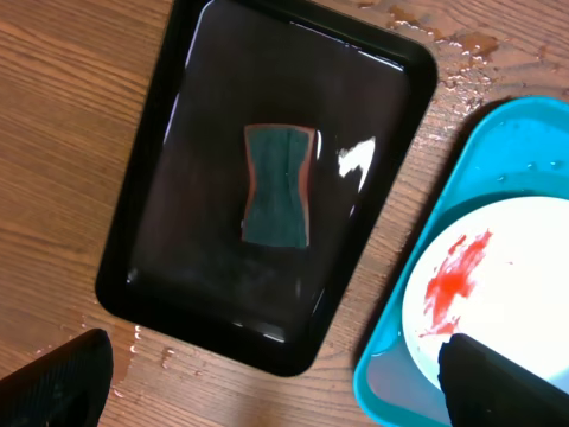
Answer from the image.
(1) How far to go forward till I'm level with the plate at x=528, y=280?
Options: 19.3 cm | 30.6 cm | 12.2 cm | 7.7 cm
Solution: 19.3 cm
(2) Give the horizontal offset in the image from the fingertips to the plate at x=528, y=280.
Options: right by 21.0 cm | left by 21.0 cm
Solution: right by 21.0 cm
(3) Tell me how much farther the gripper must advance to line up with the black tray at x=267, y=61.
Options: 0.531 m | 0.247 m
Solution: 0.247 m
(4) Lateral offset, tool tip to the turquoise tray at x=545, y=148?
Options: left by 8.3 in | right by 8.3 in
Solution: right by 8.3 in
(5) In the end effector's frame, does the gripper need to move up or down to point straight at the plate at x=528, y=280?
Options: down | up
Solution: down
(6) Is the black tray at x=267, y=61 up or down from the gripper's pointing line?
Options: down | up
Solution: up
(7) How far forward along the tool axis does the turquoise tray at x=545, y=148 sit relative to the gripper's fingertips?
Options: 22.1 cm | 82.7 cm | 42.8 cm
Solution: 22.1 cm
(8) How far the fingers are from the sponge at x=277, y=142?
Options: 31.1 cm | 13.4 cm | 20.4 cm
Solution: 20.4 cm
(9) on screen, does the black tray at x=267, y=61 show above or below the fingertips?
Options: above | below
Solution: above
